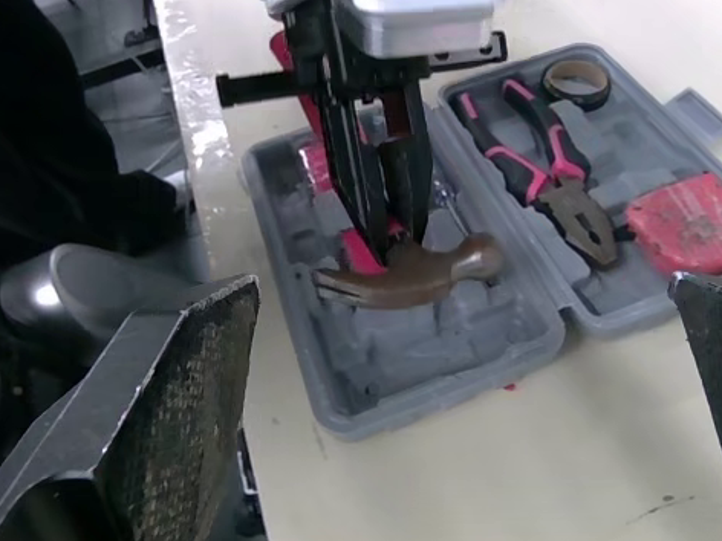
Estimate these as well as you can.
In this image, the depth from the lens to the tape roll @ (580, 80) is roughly 36.5 centimetres.
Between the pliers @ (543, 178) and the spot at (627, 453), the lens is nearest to the spot at (627, 453).
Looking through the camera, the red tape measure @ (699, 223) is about 27.7 centimetres away.
